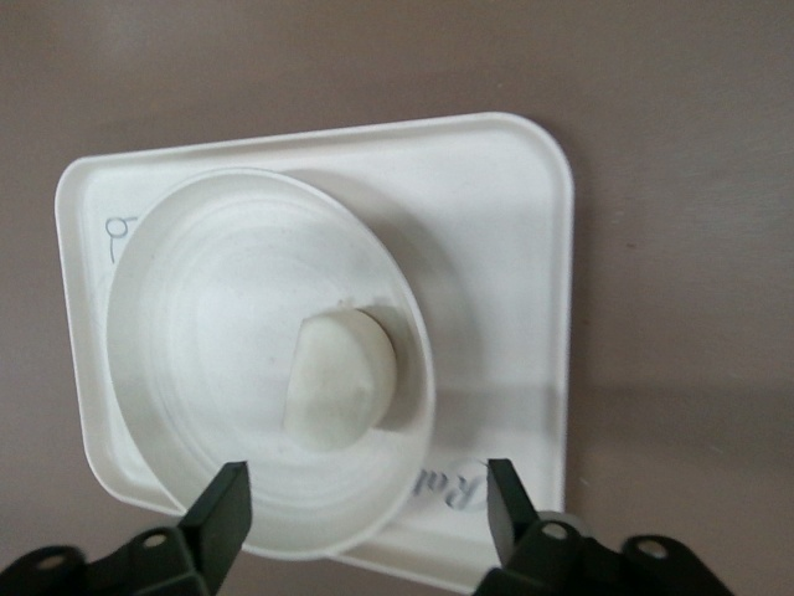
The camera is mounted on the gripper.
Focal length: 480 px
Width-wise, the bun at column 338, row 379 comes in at fifty-two millimetres.
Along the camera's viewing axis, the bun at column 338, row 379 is two hundred twenty-one millimetres out.
